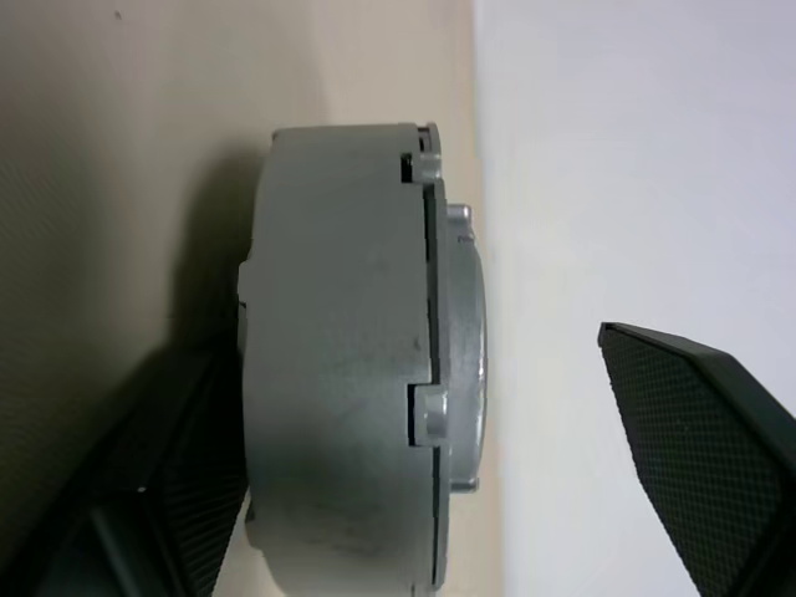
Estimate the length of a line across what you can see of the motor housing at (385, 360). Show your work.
True size ≈ 3.8 cm
Endpoints: (243, 360), (486, 360)
Size in pixels = 486 − 243 = 243 px
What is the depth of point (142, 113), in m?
0.082
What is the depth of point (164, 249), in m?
0.086
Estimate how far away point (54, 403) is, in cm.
6.6
